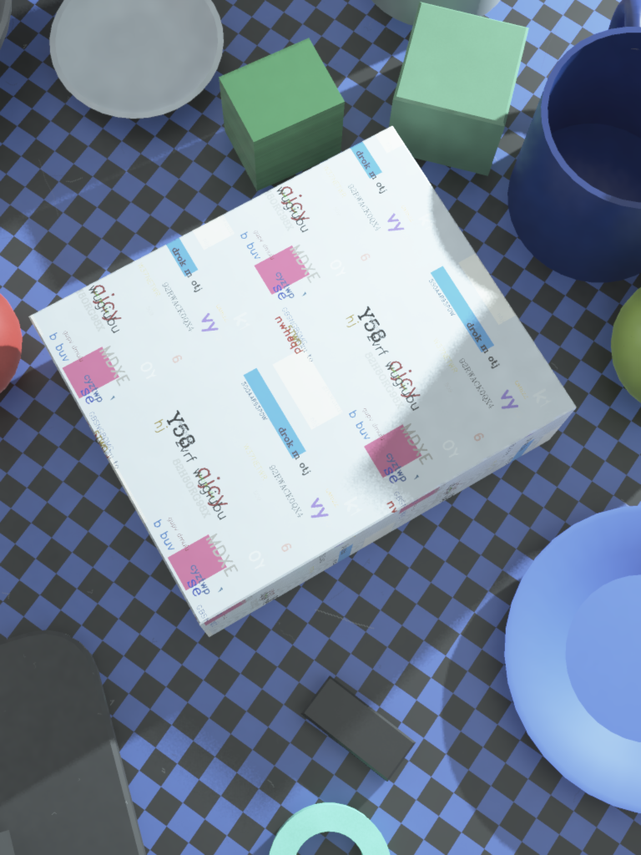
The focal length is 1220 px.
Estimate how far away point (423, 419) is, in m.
0.543
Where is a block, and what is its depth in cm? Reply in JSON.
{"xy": [456, 87], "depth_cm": 59.2}
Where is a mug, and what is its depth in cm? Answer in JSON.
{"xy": [595, 150], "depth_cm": 64.2}
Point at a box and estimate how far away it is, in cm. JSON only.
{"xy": [301, 377], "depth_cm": 54.7}
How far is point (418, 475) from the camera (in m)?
0.537
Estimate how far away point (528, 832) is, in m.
0.560
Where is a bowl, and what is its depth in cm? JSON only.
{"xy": [136, 53], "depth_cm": 65.0}
